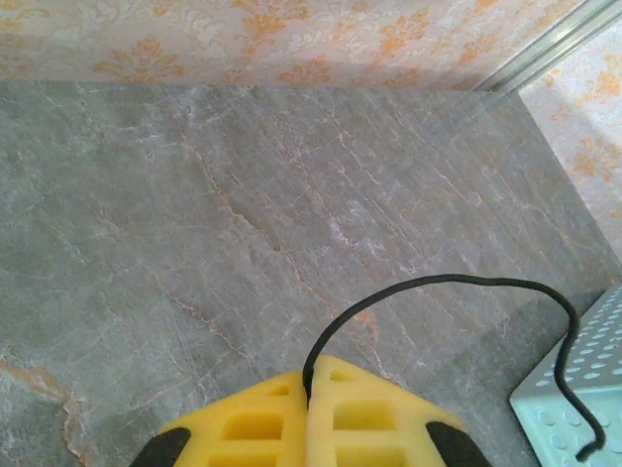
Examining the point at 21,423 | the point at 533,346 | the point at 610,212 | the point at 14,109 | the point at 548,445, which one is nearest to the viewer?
the point at 21,423

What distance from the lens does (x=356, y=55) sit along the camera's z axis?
0.345 metres

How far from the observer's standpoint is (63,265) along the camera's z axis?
0.520 feet

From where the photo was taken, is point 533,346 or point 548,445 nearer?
point 548,445

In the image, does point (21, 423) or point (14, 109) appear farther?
point (14, 109)

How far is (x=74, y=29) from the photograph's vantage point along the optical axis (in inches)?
8.12

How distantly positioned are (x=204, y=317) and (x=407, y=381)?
0.128m

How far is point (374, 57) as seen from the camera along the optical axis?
36.1 centimetres

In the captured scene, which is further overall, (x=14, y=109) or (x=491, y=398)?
(x=491, y=398)

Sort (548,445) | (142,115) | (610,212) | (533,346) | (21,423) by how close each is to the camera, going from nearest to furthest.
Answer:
(21,423) < (142,115) < (548,445) < (533,346) < (610,212)

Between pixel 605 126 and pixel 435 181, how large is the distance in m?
0.301

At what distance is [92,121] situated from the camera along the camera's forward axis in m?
0.190

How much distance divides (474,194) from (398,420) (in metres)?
0.332

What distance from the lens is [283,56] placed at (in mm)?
303

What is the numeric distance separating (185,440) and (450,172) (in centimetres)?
33.9

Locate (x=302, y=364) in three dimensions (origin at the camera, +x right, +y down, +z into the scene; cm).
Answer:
(-0.4, 6.7, 19.9)

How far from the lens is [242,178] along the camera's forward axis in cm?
22.5

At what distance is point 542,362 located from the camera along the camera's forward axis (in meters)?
0.298

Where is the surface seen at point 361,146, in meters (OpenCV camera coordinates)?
(0.038, -0.066, 0.298)

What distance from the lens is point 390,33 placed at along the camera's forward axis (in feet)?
1.104

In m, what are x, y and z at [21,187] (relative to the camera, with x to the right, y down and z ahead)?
(-0.123, -0.019, 0.161)

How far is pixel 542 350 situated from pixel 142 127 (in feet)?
1.110

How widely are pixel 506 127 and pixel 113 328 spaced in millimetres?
468
